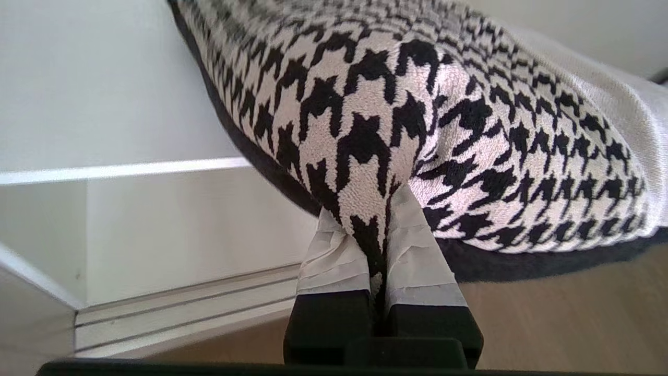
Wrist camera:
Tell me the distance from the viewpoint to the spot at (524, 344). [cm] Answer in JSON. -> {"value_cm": 94.9}
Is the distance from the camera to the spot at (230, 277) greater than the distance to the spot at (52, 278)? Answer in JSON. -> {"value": true}
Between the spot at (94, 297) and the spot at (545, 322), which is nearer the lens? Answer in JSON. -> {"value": "spot at (94, 297)"}
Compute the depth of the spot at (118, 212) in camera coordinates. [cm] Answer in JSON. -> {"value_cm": 66.6}
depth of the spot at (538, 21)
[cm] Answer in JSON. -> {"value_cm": 48.7}
